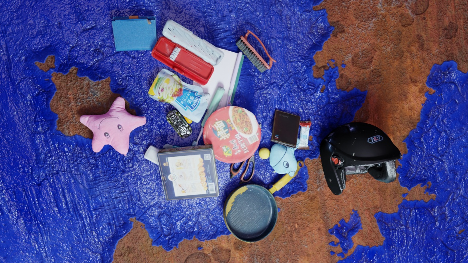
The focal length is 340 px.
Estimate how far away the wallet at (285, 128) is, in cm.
116.4
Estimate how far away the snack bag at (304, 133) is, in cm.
120.0
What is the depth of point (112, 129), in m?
1.035
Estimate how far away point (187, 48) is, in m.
1.024
